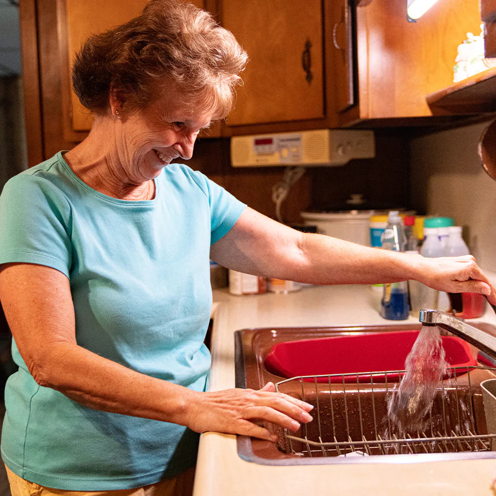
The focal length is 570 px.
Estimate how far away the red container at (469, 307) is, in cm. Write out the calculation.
Edge pixels: (456, 314), (484, 314)
Physical size ≈ 6.8 cm
Size in the image = 484 − 456 = 28 px
Distance from the camera = focal length × physical size / size in the image = 570 × 6.8 / 28 = 138.4 cm
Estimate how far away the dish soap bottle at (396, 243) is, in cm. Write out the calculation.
Edge pixels: (394, 210), (394, 320)
Physical size ≈ 28.0 cm
Size in the image = 320 − 210 = 110 px
Distance from the camera = focal length × physical size / size in the image = 570 × 28.0 / 110 = 145.1 cm
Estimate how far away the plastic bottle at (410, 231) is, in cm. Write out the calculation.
Edge pixels: (409, 215), (412, 251)
Physical size ≈ 10.6 cm
Size in the image = √((412 − 409)² + (251 − 215)²) = 36 px
Distance from the camera = focal length × physical size / size in the image = 570 × 10.6 / 36 = 167.8 cm
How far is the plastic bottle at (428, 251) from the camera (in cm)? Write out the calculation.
Edge pixels: (428, 227), (417, 316)
Physical size ≈ 23.0 cm
Size in the image = √((428 − 417)² + (316 − 227)²) = 90 px
Distance from the camera = focal length × physical size / size in the image = 570 × 23.0 / 90 = 145.7 cm
